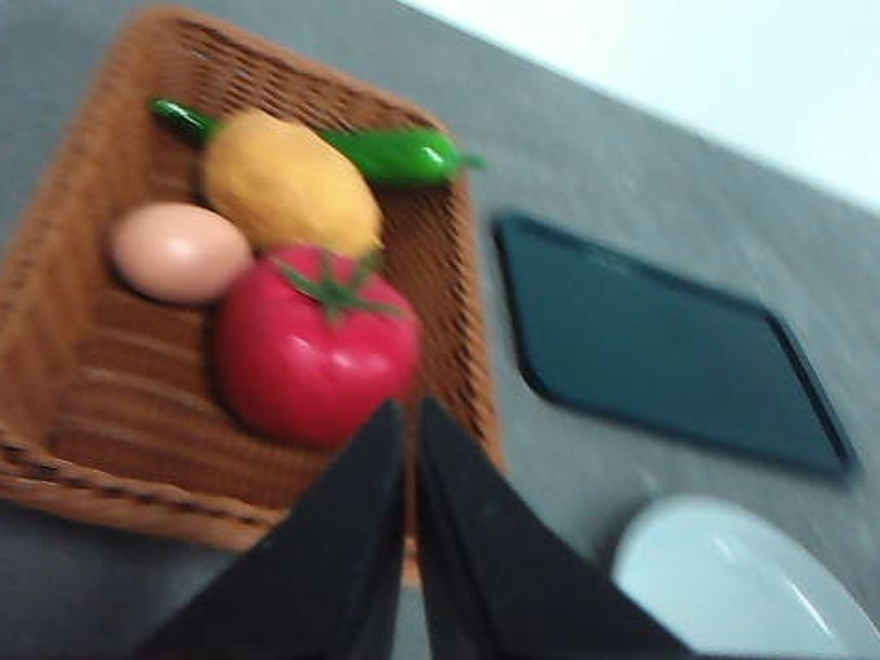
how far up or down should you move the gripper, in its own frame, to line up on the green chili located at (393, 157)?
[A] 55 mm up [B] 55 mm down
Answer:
[B] 55 mm down
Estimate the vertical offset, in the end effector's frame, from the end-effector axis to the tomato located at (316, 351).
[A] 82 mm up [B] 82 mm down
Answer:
[B] 82 mm down
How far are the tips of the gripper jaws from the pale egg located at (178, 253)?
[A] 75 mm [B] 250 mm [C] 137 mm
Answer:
[B] 250 mm
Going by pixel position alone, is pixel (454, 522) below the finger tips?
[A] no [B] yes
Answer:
[B] yes
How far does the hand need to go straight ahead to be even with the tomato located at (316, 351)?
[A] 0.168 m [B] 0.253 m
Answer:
[A] 0.168 m
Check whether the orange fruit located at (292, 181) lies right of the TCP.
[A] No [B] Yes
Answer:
[A] No
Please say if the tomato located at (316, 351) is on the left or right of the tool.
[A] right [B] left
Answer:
[B] left
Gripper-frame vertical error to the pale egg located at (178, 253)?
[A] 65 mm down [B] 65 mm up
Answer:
[A] 65 mm down
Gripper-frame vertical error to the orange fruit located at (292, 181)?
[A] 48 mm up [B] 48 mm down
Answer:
[B] 48 mm down
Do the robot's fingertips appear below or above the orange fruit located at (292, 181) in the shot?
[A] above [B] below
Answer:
[B] below
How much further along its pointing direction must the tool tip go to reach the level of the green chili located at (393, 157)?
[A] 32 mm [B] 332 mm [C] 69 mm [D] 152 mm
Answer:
[B] 332 mm
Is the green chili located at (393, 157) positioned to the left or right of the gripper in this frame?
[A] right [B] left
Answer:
[B] left
